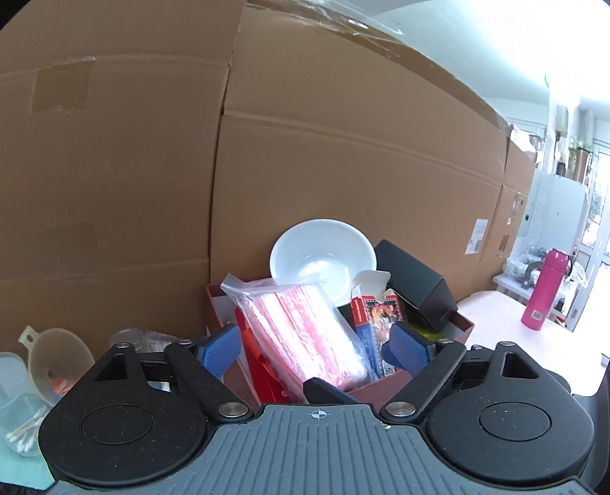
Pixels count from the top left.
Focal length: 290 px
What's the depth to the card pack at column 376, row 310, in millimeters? 268 mm
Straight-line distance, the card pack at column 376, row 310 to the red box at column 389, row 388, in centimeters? 7.7 cm
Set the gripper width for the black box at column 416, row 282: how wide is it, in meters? 0.045 m
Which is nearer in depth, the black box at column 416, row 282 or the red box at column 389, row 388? the red box
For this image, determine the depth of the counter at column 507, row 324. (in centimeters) 54.3 cm
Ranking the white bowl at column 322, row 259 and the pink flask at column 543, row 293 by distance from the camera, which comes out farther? the pink flask
